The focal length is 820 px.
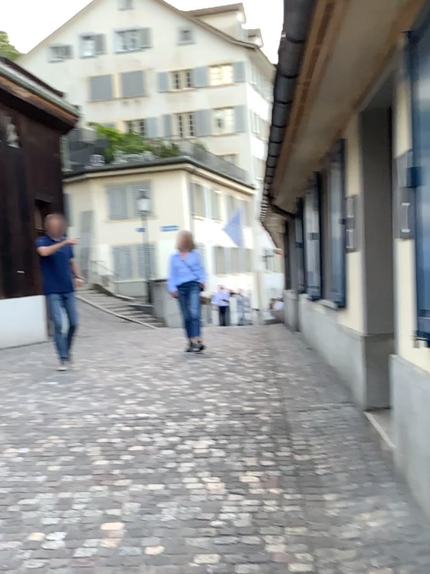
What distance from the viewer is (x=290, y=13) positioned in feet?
13.0

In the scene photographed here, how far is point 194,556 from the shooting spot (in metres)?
3.36

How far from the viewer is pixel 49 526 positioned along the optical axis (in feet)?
12.4

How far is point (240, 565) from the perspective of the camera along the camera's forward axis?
128 inches

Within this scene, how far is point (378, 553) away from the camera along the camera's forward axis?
3.26m

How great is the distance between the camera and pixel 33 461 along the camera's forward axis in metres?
4.85

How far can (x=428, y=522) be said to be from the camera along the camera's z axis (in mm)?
3324

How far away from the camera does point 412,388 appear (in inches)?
141

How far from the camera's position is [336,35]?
12.8 ft
